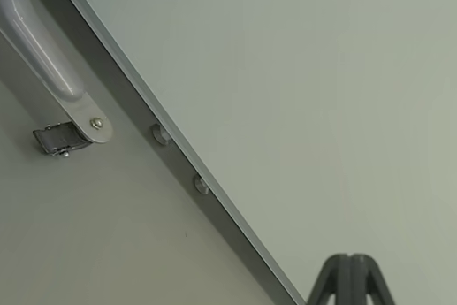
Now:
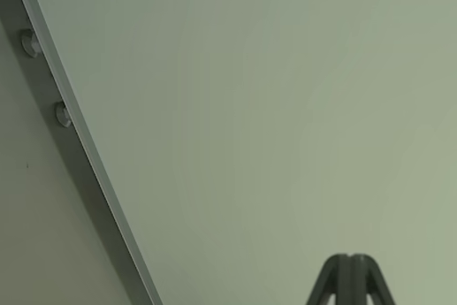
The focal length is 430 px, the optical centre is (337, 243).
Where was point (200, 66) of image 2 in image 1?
[295, 99]
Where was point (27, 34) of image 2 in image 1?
[156, 127]
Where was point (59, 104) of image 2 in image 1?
[196, 177]
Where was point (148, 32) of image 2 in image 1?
[244, 86]
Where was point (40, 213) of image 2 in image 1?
[203, 271]
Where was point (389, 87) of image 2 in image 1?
out of view
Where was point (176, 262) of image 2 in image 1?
hidden
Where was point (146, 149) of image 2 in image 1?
[271, 190]
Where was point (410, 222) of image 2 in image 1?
out of view
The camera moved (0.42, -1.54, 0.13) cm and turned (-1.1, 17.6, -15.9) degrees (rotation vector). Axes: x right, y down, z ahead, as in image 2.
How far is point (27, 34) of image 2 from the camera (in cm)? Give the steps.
In image 1: (156, 127)
Lens distortion: too large to triangulate
Estimated depth ~ 58.8 cm
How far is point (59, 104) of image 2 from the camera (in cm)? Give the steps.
In image 1: (196, 177)
Lens distortion: too large to triangulate
Estimated depth ~ 64.3 cm
